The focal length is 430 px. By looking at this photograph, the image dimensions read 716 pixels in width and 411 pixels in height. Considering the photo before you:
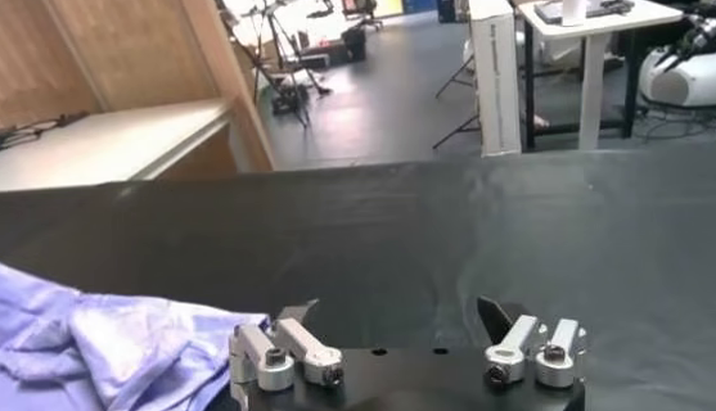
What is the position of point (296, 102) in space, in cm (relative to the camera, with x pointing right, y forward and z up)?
(-56.9, 397.9, 96.2)

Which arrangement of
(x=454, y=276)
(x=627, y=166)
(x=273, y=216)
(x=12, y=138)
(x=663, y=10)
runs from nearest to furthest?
(x=454, y=276)
(x=627, y=166)
(x=273, y=216)
(x=663, y=10)
(x=12, y=138)

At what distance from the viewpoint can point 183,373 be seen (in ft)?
1.209

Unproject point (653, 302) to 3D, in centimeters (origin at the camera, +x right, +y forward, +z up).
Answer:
(26.2, 35.8, -8.6)

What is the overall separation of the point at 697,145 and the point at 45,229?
3.480 feet

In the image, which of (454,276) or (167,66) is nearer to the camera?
(454,276)

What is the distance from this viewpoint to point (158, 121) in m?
1.322

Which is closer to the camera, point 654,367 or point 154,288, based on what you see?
point 654,367

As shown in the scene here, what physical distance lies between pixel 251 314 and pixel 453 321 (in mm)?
219

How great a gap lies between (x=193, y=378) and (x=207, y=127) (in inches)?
39.38

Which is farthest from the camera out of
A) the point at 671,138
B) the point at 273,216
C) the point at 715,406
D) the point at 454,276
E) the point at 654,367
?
the point at 671,138

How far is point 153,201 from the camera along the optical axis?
2.578 feet

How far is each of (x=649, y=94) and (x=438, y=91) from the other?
4.997 feet

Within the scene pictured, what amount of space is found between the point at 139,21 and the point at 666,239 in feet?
5.604

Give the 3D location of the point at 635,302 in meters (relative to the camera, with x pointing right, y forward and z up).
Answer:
(0.249, 0.363, -0.087)

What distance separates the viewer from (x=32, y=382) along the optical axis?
1.299ft

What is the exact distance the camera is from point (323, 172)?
72.6 centimetres

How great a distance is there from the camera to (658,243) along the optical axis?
0.415 m

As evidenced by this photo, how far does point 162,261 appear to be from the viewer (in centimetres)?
60.4

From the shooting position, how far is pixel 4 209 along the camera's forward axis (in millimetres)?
923

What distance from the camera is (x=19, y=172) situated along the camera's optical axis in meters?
1.149

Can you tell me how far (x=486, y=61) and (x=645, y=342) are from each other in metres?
1.044

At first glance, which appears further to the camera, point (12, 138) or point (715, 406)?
point (12, 138)
